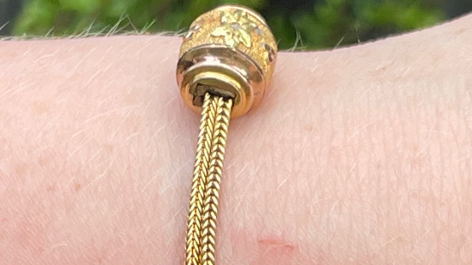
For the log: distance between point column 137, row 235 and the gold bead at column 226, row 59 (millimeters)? ~23 mm
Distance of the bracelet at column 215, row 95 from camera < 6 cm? No
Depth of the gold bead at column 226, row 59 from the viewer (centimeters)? ~15.5 cm
